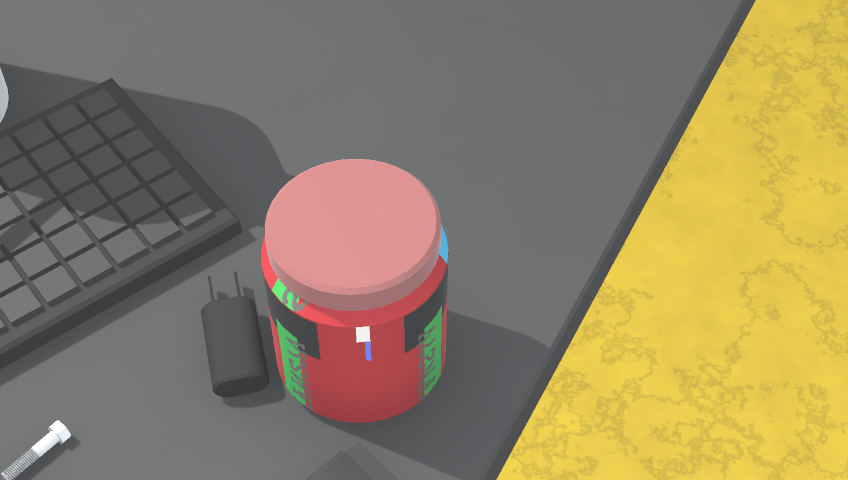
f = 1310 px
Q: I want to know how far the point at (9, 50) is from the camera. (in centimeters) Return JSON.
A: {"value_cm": 75.4}
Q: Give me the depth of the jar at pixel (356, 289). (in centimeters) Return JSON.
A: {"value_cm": 52.1}
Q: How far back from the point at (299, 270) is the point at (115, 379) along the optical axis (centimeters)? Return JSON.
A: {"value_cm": 8.7}
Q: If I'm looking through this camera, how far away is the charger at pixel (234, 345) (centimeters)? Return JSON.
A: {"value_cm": 60.6}
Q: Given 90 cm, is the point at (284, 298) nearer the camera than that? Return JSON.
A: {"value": true}
